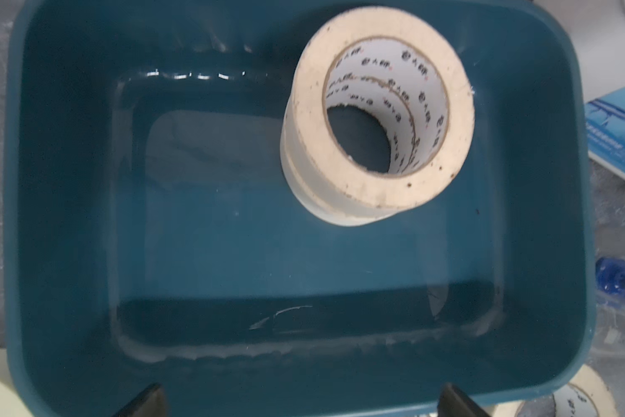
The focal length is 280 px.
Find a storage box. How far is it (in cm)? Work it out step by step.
Location: (64, 211)
Edge pixels: (4, 217), (590, 209)
Size in the image = √((590 - 4)² + (217 - 209)²) = 586 px
Real size ≈ 35.2 cm
Distance from the camera = focal length × real size / size in the image = 280 × 35.2 / 586 = 16.8 cm
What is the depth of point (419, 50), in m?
0.170
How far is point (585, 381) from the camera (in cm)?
22.4
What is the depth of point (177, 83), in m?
0.223
